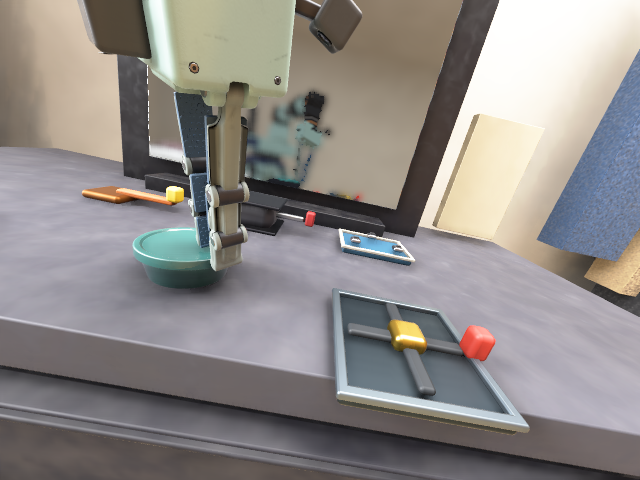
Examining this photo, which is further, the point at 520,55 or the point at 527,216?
the point at 527,216

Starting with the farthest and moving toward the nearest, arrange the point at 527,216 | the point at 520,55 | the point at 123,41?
the point at 527,216
the point at 520,55
the point at 123,41

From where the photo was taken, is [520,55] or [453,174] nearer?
[453,174]

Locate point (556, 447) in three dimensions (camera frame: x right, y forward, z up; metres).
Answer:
(0.183, 0.186, -0.160)

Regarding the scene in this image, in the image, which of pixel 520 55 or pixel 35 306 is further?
pixel 520 55

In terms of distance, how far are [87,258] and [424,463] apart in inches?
13.85

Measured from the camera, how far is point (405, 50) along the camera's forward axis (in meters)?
0.47

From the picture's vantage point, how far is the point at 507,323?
0.29 m

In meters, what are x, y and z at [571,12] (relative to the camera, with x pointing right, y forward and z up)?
(0.847, 0.811, 0.767)

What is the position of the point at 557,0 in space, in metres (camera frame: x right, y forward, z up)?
(0.791, 0.801, 0.798)

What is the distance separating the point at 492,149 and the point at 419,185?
0.786 feet

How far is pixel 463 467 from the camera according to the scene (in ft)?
0.62

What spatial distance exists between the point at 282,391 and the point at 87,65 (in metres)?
1.34

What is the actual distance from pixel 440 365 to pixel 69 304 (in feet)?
0.95

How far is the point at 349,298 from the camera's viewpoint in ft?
0.84

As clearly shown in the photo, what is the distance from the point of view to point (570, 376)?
0.740ft

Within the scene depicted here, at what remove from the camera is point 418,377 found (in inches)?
6.51

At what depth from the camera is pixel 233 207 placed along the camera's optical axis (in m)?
0.17

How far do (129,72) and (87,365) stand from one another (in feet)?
1.96

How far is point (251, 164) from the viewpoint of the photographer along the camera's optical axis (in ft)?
1.78

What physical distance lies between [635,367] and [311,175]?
54.4 cm

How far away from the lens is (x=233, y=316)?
20.6cm

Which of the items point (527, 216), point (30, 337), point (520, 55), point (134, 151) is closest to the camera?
point (30, 337)
